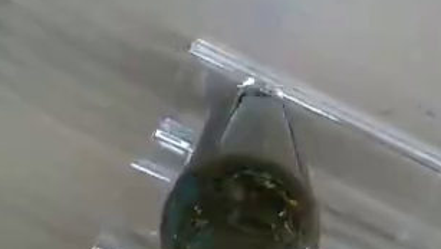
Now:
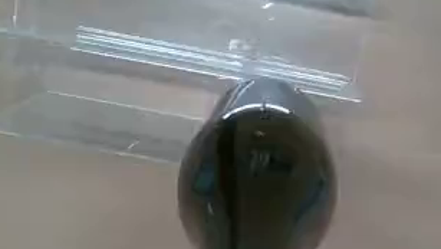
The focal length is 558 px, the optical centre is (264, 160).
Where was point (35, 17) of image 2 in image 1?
[99, 200]
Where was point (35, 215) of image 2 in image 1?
out of view
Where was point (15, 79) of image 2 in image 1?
out of view
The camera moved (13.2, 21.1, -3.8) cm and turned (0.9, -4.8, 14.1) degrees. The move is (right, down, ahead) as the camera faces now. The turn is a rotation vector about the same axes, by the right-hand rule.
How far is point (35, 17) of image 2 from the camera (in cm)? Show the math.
Same point in image 1: (99, 200)
Lens distortion: small
Without the rotation = (99, 200) rotated by (-0.9, 4.8, -14.1) degrees = (163, 241)
Parallax in y = 241 - 17 = 224 px
Pixels from centre = 241 - 160 = 81 px
Depth = (focal length * move down - pixels from centre * move ahead) / parallax = (558 * 21.1 - 81 * (-3.8)) / 224 = (11773.8 - (-307.8)) / 224 = 12081.6 / 224 = 53.9 cm
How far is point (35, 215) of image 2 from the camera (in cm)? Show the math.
Same point in image 1: out of view, so can't triangulate
Depth by eye: about 59.1 cm
